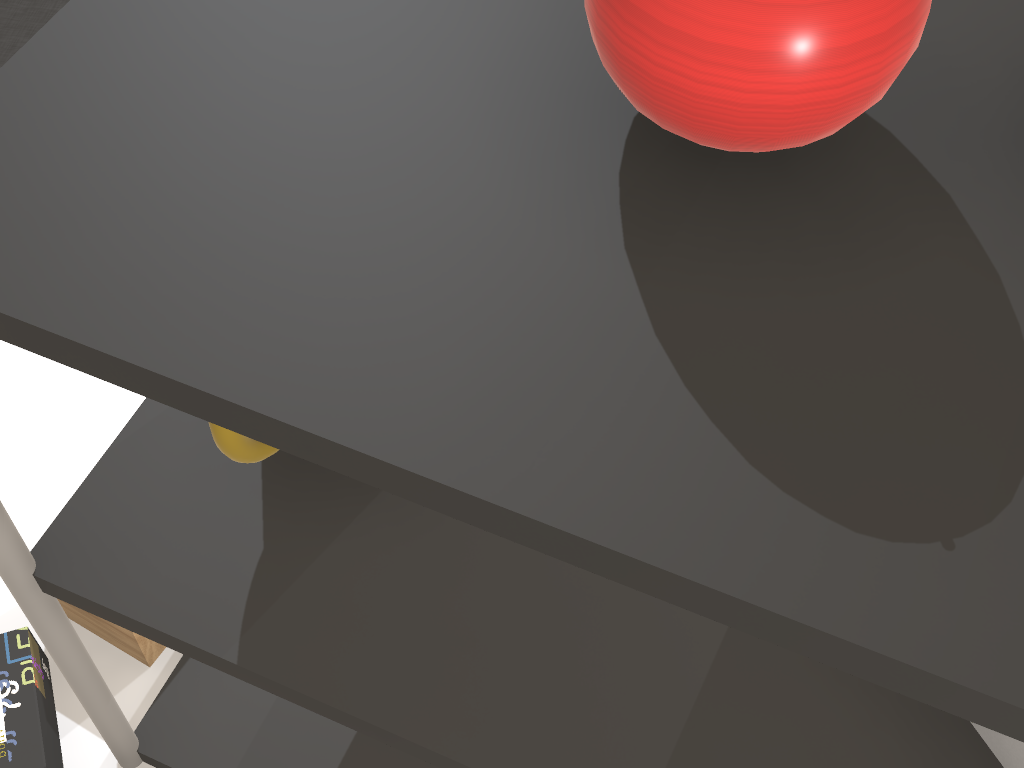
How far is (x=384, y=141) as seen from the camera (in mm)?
338

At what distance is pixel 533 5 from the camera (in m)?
0.372

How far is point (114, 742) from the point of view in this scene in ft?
1.831

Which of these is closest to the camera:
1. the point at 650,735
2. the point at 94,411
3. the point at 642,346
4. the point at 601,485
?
the point at 601,485

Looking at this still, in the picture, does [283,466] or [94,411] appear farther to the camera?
[94,411]

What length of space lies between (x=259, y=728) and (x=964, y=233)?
0.392 m

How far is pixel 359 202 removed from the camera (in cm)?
32.5

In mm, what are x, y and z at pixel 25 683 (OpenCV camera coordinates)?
(-211, 130, 569)

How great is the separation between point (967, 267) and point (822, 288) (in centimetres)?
3.7

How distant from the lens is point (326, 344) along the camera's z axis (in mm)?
299

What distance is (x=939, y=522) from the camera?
27.3cm

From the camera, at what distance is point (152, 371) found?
0.962 ft

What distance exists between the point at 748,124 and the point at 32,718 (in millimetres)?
417

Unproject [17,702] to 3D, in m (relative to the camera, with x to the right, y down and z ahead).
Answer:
(-0.213, 0.137, 0.563)

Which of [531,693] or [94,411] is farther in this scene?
[94,411]

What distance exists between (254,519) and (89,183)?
0.164 meters

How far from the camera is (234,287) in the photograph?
1.011 ft

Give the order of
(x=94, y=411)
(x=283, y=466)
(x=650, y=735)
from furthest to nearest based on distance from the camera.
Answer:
(x=94, y=411)
(x=283, y=466)
(x=650, y=735)

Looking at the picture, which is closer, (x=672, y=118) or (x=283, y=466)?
(x=672, y=118)

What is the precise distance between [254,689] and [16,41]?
152.4 cm

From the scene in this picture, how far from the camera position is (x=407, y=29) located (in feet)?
1.197

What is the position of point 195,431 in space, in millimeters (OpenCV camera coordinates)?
(-116, 17, 480)

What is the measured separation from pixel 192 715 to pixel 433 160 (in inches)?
13.66
